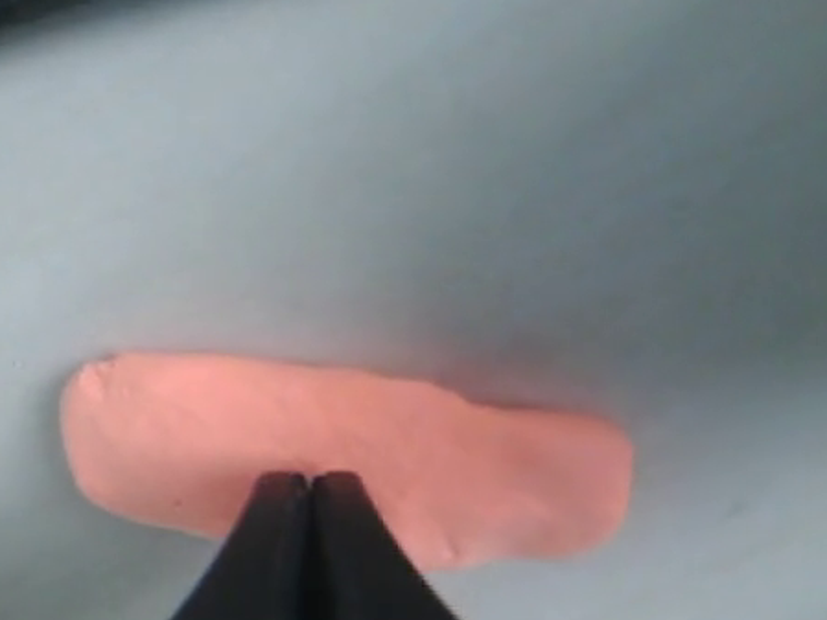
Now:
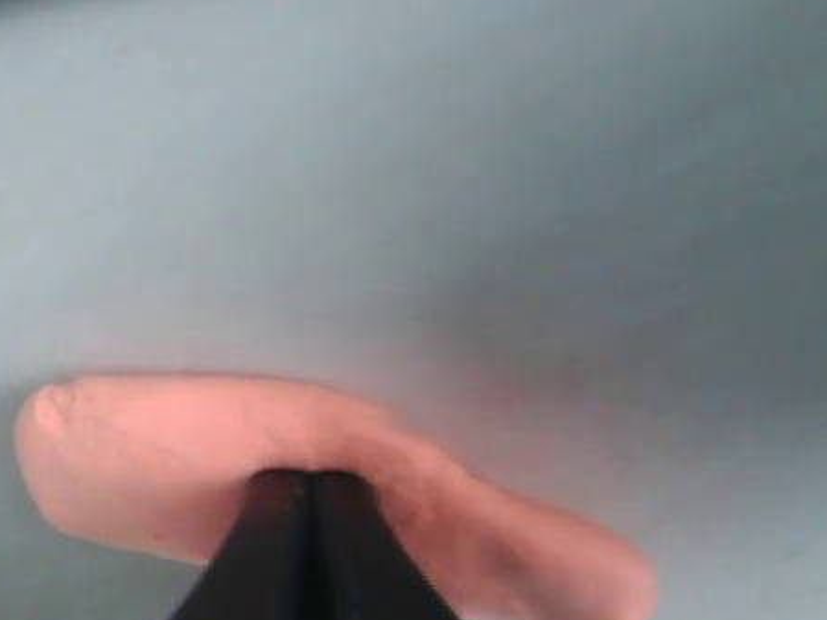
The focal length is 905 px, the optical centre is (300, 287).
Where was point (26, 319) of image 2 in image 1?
[121, 316]
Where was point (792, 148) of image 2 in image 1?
[644, 173]
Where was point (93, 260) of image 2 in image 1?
[170, 270]
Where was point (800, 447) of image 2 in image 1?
[682, 394]
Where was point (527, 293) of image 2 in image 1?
[477, 283]
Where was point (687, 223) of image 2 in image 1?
[581, 228]
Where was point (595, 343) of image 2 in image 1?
[528, 319]
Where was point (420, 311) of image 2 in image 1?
[403, 300]
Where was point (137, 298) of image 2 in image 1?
[201, 298]
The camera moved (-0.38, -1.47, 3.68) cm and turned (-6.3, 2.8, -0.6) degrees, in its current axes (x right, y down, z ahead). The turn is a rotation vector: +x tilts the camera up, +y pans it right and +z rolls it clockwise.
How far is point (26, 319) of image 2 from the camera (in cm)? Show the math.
In image 1: (121, 316)
Lens distortion: small
Without the rotation = (121, 316) rotated by (6.3, -2.8, 0.6) degrees = (74, 214)
Disparity in y = 214 - 319 = -105 px
Pixels from centre = 214 - 287 = -73 px
Depth = (focal length * move down - pixels from centre * move ahead) / disparity = (905 * (-1.47) - (-73) * 3.68) / (-105) = (-1330.35 - (-268.64)) / (-105) = -1061.71 / (-105) = 10.1 cm
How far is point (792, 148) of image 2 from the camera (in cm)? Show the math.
In image 1: (644, 173)
Lens distortion: small
Without the rotation = (644, 173) rotated by (6.3, -2.8, 0.6) degrees = (602, 76)
Disparity in x = 602 - 792 = -190 px
Pixels from centre = 602 - 300 = 302 px
Depth = (focal length * move right - pixels from centre * move ahead) / disparity = (905 * (-0.38) - 302 * 3.68) / (-190) = (-343.9 - 1111.36) / (-190) = -1455.26 / (-190) = 7.7 cm
